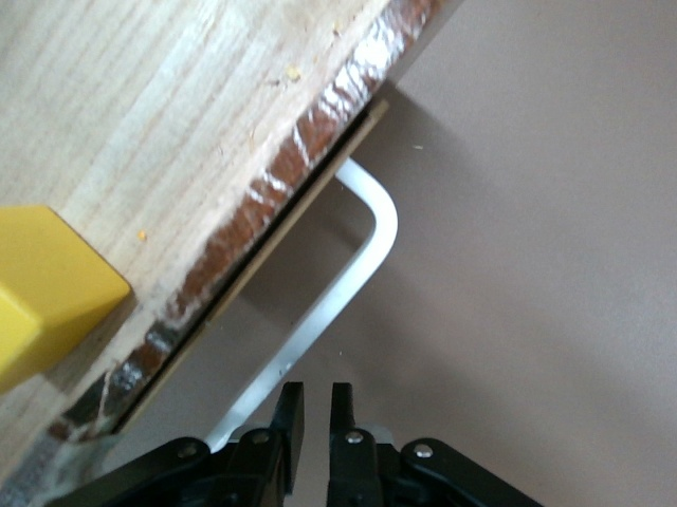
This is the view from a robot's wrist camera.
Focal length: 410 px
the yellow block at (59, 287) distance from fingertips	10 cm
